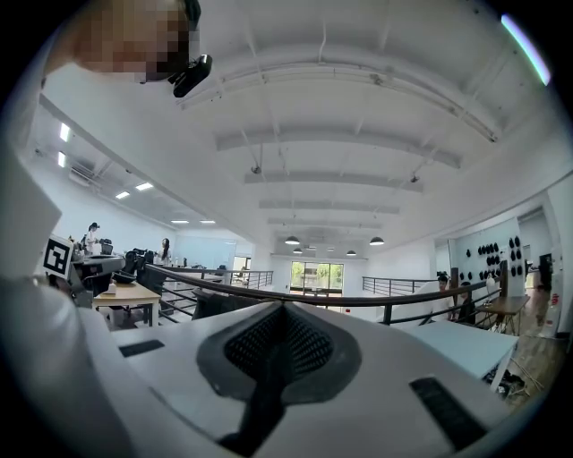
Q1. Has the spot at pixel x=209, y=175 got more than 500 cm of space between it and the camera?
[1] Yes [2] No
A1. 2

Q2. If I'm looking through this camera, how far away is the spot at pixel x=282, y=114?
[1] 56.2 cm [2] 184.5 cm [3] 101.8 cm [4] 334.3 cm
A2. 2

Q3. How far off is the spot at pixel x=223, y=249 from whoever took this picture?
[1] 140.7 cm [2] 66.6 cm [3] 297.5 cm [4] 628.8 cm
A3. 4

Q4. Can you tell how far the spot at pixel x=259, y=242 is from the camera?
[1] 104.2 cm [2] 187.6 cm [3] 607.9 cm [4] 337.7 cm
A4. 3

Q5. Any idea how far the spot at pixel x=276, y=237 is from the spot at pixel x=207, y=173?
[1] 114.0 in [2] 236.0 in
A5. 2

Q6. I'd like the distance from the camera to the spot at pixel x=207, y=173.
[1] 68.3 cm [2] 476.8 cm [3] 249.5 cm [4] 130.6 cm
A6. 3

